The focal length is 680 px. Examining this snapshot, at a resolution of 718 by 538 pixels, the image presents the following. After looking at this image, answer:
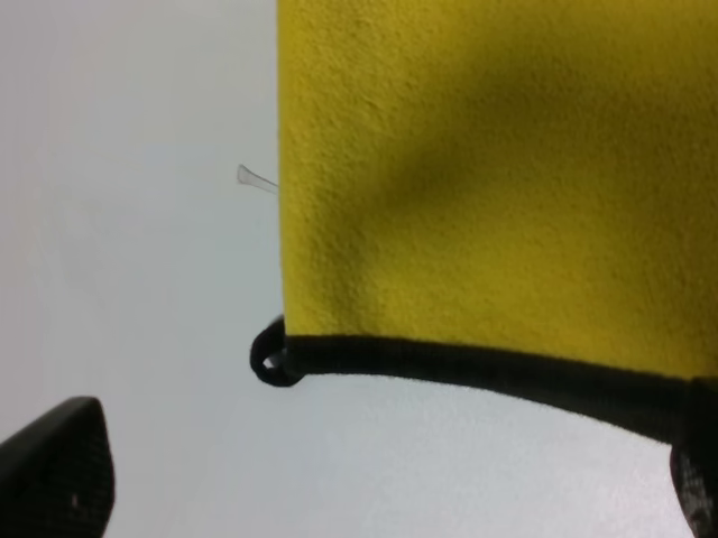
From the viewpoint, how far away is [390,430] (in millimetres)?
223

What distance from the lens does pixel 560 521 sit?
19.7 cm

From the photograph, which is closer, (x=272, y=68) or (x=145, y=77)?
(x=272, y=68)

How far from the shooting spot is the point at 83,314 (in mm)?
298

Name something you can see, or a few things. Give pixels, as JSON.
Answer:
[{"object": "towel", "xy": [493, 167]}]

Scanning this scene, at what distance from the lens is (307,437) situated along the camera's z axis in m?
0.242

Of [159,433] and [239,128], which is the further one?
[159,433]

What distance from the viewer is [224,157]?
0.244m

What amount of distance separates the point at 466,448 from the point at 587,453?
3.6 cm

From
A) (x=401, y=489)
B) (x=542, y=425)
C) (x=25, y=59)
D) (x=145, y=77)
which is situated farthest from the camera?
(x=25, y=59)

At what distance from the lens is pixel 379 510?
0.230 metres

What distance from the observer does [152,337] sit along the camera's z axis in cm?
27.7

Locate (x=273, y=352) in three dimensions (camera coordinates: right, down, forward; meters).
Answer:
(-0.030, 0.031, 0.244)

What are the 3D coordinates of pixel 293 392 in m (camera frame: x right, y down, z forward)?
(-0.023, 0.045, 0.243)

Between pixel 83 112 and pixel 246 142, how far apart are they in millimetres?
85

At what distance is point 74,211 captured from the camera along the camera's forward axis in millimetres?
291

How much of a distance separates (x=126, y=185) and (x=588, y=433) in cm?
19.3

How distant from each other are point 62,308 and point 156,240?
0.071 meters
